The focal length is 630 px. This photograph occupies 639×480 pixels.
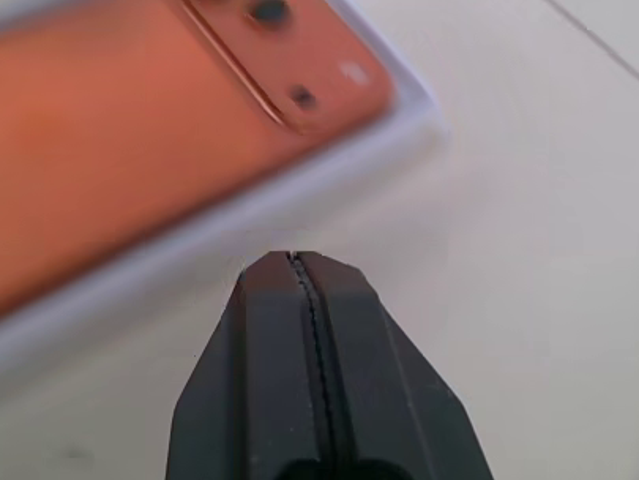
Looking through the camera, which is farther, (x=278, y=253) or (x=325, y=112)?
(x=325, y=112)

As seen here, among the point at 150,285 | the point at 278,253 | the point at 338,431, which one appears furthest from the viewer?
the point at 150,285

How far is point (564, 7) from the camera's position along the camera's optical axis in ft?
0.796

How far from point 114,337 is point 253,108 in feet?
0.249

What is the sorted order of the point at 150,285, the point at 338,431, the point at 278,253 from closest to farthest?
1. the point at 338,431
2. the point at 278,253
3. the point at 150,285

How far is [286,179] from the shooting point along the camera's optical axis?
0.566 feet

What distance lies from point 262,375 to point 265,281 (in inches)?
0.65

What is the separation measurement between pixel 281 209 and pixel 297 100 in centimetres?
3.4

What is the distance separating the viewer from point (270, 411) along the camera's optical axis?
63 mm

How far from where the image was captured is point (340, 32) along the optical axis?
0.195m

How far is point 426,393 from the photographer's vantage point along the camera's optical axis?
6.7cm

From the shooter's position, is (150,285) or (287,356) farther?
(150,285)

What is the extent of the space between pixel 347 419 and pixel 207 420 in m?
0.014

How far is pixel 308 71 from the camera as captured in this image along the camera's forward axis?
0.184 m

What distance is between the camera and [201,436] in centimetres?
6.2

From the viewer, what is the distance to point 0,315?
5.18 inches

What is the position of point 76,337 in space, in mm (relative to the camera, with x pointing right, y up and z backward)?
(-55, -22, -135)

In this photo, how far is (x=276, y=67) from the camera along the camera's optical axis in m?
0.182

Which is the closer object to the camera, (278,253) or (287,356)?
(287,356)

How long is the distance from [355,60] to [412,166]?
37mm

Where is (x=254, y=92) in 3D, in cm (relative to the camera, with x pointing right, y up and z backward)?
(-1.9, 4.2, -17.8)

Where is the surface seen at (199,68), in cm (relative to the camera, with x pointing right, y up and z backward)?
(-3.5, 5.0, -17.7)

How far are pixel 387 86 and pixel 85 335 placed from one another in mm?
115
